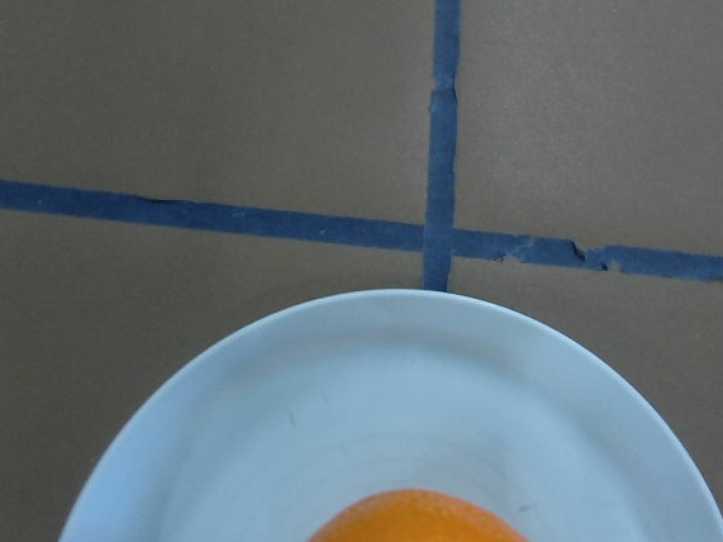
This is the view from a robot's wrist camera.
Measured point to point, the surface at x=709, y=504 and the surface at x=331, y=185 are 151 mm apart.
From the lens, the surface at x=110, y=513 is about 162 mm away.
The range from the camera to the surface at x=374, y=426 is 180 mm.
